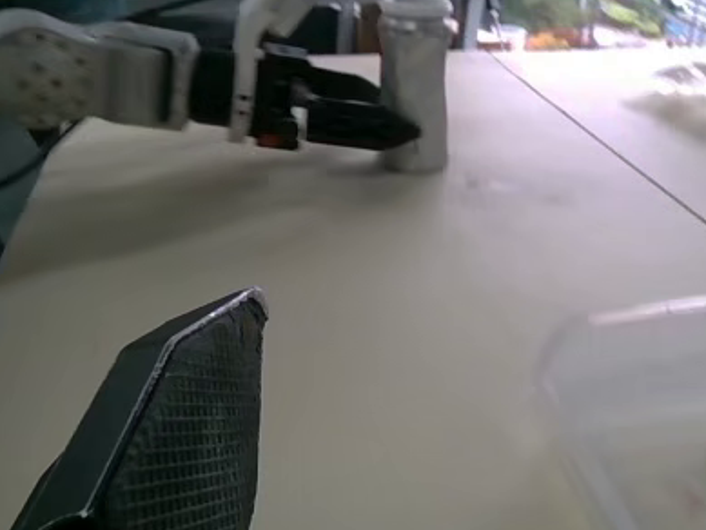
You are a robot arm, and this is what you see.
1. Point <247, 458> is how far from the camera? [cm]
8.9 centimetres
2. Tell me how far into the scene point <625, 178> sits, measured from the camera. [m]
0.468 metres
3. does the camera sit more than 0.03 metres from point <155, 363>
yes
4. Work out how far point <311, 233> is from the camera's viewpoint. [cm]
39.2 centimetres
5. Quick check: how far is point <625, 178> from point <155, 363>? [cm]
44.7 centimetres
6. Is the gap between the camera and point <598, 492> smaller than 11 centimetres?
no
